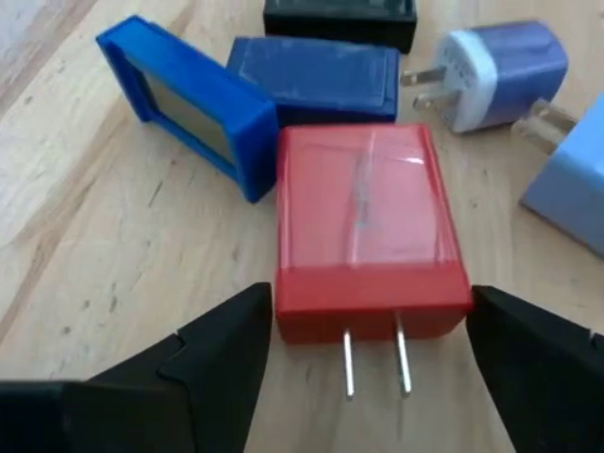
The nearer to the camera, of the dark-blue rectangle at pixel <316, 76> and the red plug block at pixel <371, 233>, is the red plug block.
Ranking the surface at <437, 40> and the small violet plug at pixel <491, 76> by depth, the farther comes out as the surface at <437, 40>.
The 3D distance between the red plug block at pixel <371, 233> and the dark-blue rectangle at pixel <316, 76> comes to 6.9 cm.
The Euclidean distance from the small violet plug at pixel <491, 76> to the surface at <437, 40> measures 6.1 cm.
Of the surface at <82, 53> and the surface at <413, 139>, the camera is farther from the surface at <82, 53>.
